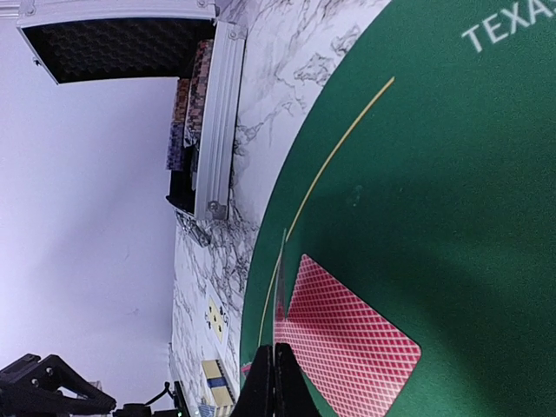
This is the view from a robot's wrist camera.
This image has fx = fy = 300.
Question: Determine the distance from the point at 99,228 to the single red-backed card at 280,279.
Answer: 50.0 centimeters

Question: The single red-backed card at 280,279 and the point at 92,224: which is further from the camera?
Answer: the point at 92,224

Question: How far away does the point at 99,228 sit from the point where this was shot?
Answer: 54.0 centimeters

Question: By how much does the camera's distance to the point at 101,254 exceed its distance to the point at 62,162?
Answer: 7.3 centimeters

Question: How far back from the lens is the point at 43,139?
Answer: 45.2 centimeters

